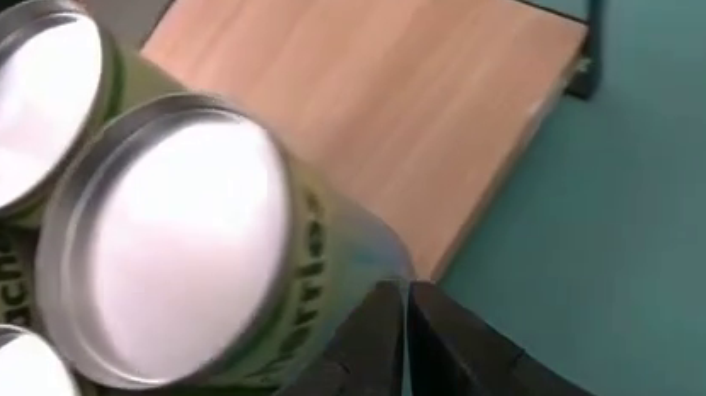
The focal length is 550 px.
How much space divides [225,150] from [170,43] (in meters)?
0.18

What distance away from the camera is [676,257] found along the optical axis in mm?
212

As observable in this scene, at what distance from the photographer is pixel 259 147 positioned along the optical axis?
0.431 feet

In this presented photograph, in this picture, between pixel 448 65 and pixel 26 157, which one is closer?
pixel 26 157

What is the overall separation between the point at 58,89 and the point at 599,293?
0.21 metres

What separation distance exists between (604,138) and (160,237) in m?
0.19

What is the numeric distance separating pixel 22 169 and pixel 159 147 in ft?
0.15

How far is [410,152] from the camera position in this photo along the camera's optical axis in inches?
8.76

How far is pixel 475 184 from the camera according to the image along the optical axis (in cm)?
20.9

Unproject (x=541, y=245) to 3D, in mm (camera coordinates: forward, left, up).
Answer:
(232, -80, -20)

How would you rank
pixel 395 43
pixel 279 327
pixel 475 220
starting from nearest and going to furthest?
1. pixel 279 327
2. pixel 475 220
3. pixel 395 43

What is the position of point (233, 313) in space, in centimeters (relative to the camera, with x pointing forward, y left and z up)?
(12.0, 2.6, -2.5)

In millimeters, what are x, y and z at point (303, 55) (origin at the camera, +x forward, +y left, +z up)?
(256, 23, 66)

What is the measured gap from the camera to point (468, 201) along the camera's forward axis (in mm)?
208

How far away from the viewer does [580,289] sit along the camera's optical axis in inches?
8.70

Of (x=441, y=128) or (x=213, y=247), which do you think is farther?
(x=441, y=128)

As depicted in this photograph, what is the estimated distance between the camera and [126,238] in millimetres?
140

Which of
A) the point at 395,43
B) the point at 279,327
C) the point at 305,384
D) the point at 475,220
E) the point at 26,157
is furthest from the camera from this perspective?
the point at 395,43

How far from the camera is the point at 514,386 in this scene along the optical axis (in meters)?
0.06

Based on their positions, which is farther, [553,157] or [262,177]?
[553,157]

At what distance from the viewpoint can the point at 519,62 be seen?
0.709ft

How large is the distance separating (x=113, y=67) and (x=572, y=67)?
16.2 cm

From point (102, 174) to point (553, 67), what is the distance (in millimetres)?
163
